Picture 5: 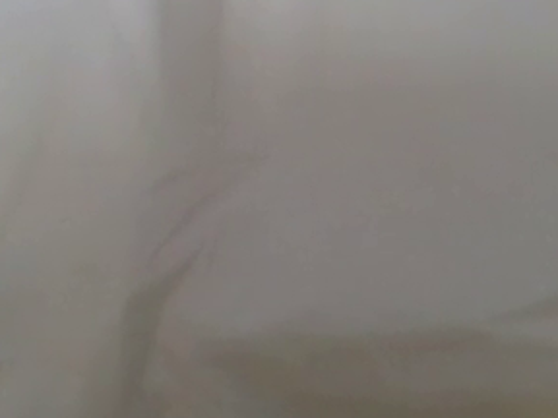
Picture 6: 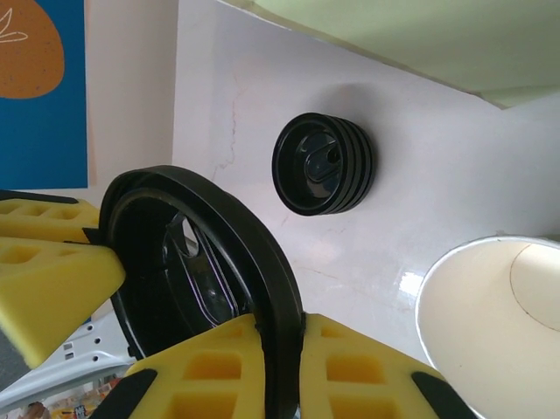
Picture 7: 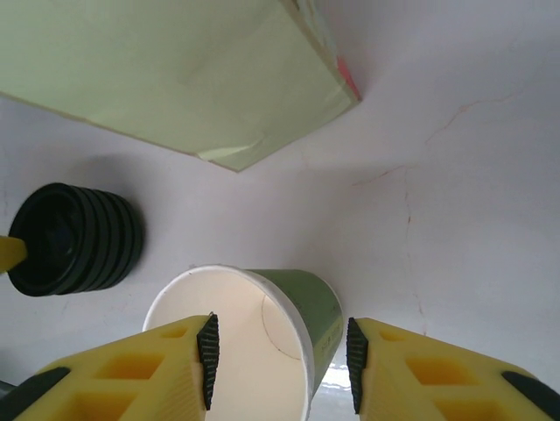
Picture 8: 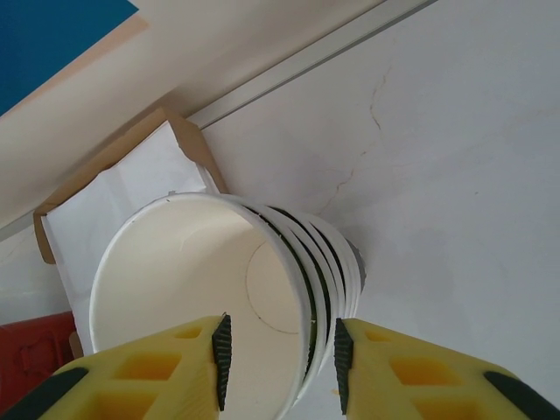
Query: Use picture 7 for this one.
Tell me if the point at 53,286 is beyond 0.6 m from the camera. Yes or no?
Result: no
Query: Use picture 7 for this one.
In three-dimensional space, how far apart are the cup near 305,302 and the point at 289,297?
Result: ~0.017 m
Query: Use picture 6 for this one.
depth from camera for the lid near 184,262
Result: ~0.129 m
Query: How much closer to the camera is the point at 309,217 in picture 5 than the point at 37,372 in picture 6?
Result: 0.268 m
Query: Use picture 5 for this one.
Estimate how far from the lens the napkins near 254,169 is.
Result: ~0.087 m
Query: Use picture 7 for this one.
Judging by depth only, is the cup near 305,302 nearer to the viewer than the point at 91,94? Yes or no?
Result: no
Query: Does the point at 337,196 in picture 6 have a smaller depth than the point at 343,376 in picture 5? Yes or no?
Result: no
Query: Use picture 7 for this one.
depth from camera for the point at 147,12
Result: ~0.110 m
